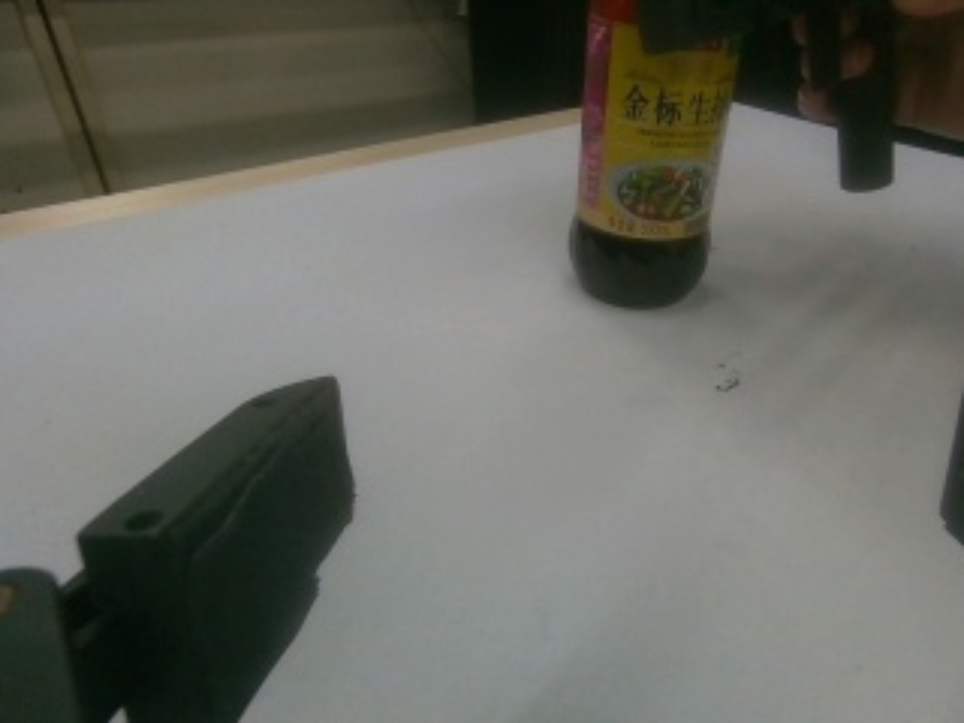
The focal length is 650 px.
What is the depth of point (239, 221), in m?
0.348
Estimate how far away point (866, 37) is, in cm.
25.9
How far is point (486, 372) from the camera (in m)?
0.250
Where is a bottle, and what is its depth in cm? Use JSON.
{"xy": [655, 97], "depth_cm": 24.3}
